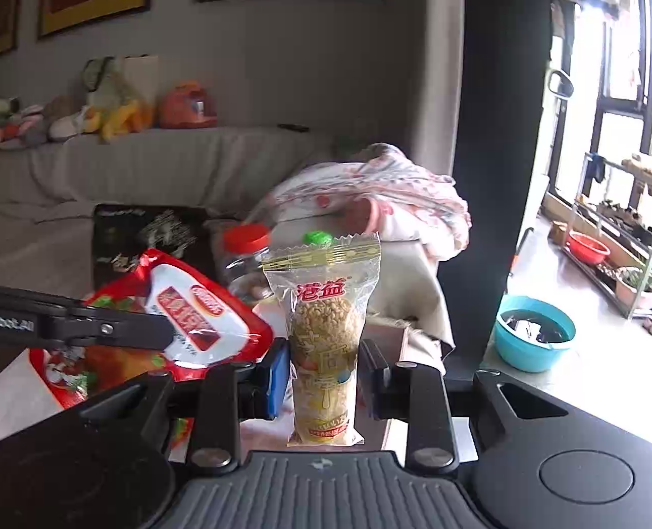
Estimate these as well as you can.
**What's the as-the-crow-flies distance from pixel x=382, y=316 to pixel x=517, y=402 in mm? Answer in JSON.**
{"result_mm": 505}

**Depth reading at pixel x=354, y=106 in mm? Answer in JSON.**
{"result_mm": 1211}

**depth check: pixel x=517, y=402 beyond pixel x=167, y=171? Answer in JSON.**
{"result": false}

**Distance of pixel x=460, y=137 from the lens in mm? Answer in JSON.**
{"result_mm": 911}

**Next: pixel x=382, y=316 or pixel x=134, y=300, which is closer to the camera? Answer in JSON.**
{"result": "pixel x=134, y=300"}

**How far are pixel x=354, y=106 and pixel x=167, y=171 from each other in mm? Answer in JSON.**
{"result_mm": 673}

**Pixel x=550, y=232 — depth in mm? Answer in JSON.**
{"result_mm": 2667}

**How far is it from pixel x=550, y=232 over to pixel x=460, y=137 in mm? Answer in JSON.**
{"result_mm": 2292}

